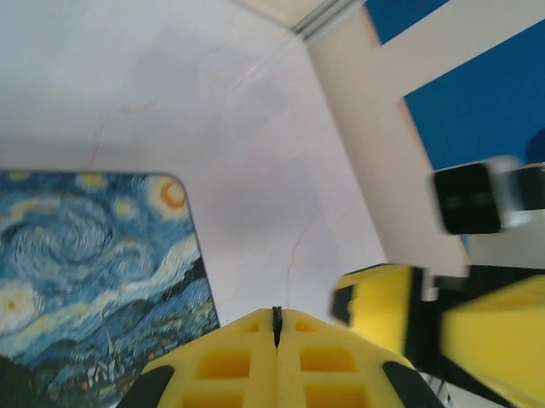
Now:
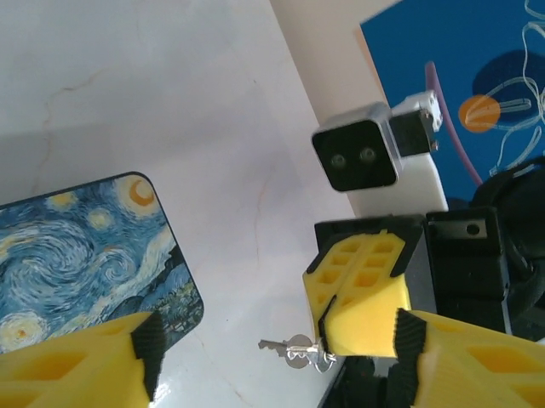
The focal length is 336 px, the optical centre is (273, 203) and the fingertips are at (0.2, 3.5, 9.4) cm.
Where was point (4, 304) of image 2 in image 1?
[3, 267]
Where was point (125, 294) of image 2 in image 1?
[135, 294]
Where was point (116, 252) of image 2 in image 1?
[135, 246]
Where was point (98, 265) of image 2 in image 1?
[112, 255]
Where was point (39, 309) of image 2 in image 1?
[38, 284]
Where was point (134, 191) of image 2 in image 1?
[166, 192]
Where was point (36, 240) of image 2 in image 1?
[55, 211]
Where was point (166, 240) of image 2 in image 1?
[190, 249]
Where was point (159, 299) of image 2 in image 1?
[172, 311]
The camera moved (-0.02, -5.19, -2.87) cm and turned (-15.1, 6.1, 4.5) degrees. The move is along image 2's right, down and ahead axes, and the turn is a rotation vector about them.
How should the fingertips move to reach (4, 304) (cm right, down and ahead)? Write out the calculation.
Match in image 1: (3, 267)
Lens distortion: small
With the camera's turn undone = (3, 267) rotated by (15.1, -6.1, -4.5) degrees = (-51, 203)
Parallax in y = 203 - 304 = -101 px
Pixels from centre = 203 - 203 = 0 px
Depth = (focal length * move down - pixels from centre * move ahead) / parallax = (336 * (-5.19) - 0 * (-2.87)) / (-101) = (-1743.84 - 0) / (-101) = -1743.84 / (-101) = 17.3 cm
Right of the camera ~ -14.0 cm
Down from the camera ~ 5.3 cm
From the fingertips = (right, down, depth) - fingertips = (-14.0, 5.3, 17.3) - (0.2, 3.5, 9.4) = (-14.2, 1.8, 7.9) cm
Between the fingers? no
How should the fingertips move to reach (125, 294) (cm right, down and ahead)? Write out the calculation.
Match in image 1: (135, 294)
Lens distortion: small
With the camera's turn undone = (135, 294) rotated by (15.1, -6.1, -4.5) degrees = (102, 217)
Parallax in y = 217 - 294 = -77 px
Pixels from centre = 217 - 203 = 14 px
Depth = (focal length * move down - pixels from centre * move ahead) / parallax = (336 * (-5.19) - 14 * (-2.87)) / (-77) = (-1743.84 - (-40.18)) / (-77) = -1703.66 / (-77) = 22.1 cm
Right of the camera = (x - centre x) * depth / focal length = (125 - 273) * 22.1 / 336 = -9.7 cm
Down from the camera = (y - centre y) * depth / focal length = (294 - 203) * 22.1 / 336 = 6.0 cm
From the fingertips = (right, down, depth) - fingertips = (-9.7, 6.0, 22.1) - (0.2, 3.5, 9.4) = (-9.9, 2.5, 12.7) cm
Between the fingers? no
